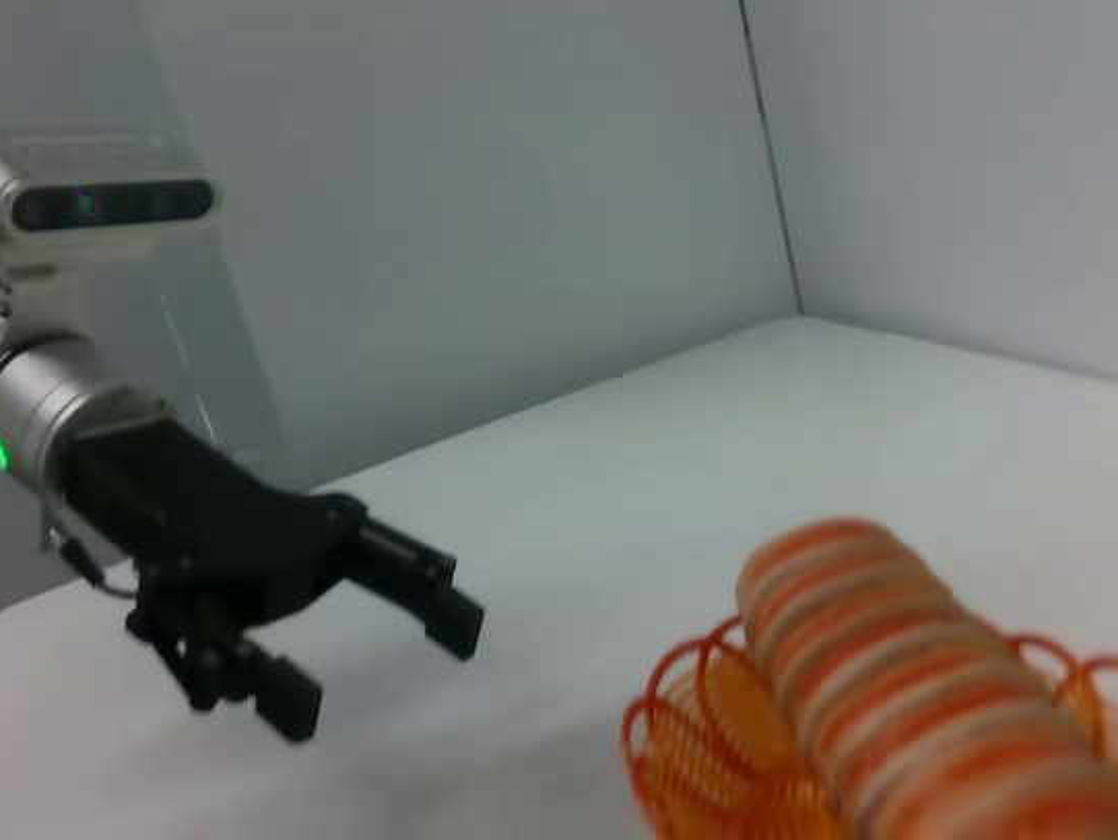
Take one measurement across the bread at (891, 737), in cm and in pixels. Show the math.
True size ≈ 6.4 cm
Opposite edges: (829, 789), (1005, 643)
Size in pixels = √((1005 - 829)² + (789 - 643)²) = 229 px
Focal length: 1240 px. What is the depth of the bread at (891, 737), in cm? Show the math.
Distance = focal length · true size / size in pixels = 1240 · 6.4 / 229 = 34.7 cm
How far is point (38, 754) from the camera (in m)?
0.57
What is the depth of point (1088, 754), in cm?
32.1
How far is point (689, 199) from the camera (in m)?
0.90
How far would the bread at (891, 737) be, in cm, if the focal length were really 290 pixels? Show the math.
Distance = focal length · true size / size in pixels = 290 · 6.4 / 229 = 8.1 cm
